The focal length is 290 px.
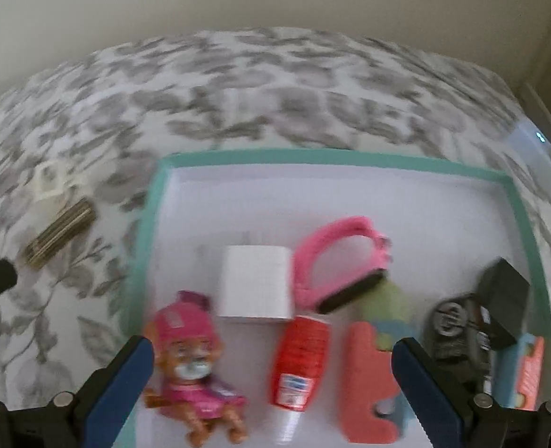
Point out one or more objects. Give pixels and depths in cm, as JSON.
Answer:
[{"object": "teal-rimmed white tray", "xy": [359, 161], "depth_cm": 20.5}, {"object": "clip", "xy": [60, 232], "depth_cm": 19.4}, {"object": "pink toy pup", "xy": [195, 368], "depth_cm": 12.4}]

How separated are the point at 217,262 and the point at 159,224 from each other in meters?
0.05

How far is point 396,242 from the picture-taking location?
0.20 m

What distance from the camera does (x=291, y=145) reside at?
0.24m

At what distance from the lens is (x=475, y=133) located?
25.8 cm

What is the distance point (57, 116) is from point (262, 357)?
397 mm

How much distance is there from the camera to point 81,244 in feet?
0.67

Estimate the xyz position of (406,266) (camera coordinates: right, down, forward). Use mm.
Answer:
(92, 28, 187)

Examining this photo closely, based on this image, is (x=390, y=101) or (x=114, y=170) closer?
(x=114, y=170)

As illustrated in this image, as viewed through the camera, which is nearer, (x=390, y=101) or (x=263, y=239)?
(x=263, y=239)

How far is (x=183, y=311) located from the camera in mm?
134

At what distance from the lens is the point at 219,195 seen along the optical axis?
215mm

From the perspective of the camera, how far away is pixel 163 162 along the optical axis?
19.7 centimetres

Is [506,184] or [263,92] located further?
[263,92]

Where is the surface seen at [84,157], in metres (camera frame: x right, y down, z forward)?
(-0.196, -0.074, 0.249)

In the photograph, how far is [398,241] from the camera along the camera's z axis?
196 mm

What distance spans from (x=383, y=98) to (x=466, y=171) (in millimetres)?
124

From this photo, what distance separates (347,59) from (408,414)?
36.2 centimetres
